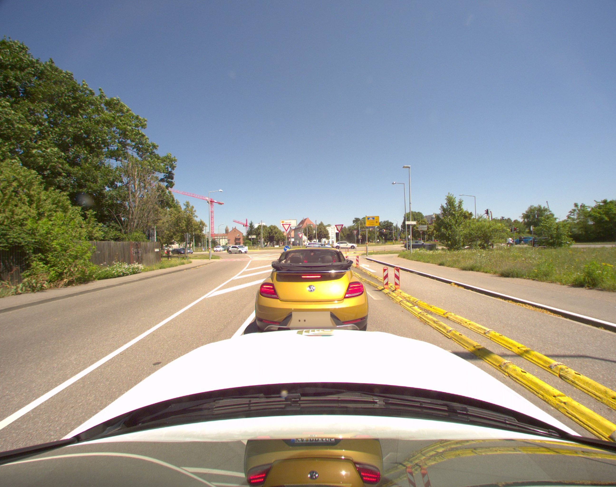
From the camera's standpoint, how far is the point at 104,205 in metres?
16.8

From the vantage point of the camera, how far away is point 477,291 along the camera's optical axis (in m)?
6.92

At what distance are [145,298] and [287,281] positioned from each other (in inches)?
245

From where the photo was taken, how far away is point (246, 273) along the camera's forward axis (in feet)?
42.2

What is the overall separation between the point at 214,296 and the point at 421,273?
8830 millimetres

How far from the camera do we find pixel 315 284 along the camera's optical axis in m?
3.44

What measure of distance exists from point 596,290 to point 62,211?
2166 centimetres

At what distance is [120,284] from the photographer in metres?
10.6

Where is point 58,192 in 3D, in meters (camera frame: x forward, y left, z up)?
(14.73, 16.21, 3.15)

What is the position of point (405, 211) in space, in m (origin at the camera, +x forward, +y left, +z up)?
(32.57, -13.20, 4.22)

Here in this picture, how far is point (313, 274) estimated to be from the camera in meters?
3.55

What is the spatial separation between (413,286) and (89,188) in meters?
19.8

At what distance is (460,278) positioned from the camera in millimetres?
8590

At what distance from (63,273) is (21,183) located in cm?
491

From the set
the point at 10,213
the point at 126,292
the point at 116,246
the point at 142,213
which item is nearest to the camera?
the point at 126,292

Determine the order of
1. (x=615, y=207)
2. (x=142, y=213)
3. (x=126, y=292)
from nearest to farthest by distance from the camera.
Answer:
1. (x=126, y=292)
2. (x=142, y=213)
3. (x=615, y=207)

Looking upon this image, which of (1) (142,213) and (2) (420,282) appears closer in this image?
(2) (420,282)

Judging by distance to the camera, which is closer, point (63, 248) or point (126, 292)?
point (126, 292)

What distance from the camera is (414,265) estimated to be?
531 inches

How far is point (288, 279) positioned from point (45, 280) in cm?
1096

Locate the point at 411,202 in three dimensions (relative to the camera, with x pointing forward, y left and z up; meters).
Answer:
(20.68, -8.94, 3.46)

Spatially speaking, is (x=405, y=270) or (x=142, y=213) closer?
(x=405, y=270)

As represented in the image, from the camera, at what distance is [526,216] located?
241 feet
